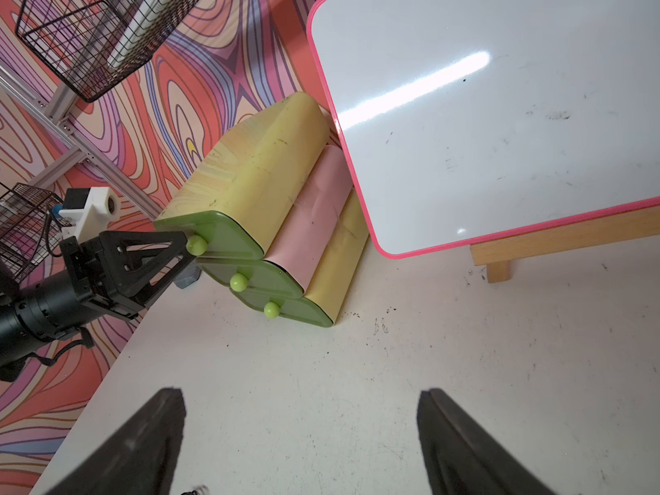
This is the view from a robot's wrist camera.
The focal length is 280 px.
<question>Which side of the wooden stand seen at (603,229) would you tap to send it away from the middle of the picture, left or right?</question>
<answer>left</answer>
<question>If a marble started at the wooden stand seen at (603,229) and rolled straight toward the left edge of the photo, would it cross the photo's centre line?</question>
<answer>yes</answer>
